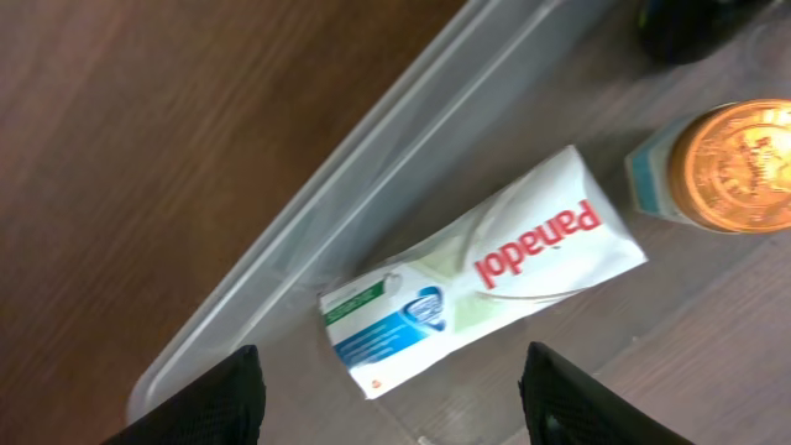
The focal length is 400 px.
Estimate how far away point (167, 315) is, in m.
0.24
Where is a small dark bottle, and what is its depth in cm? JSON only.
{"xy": [687, 26], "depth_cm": 14.1}
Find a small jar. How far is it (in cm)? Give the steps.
Position in the image: (710, 167)
Endpoints: (708, 111), (708, 229)
Size in the image = 229 - 111 = 118 px
Physical size ~ 3.4 cm
Distance from the camera = focal length * physical size / size in the image = 400 * 3.4 / 118 = 11.5 cm
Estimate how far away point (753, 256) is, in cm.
16.0
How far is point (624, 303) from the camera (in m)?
0.17
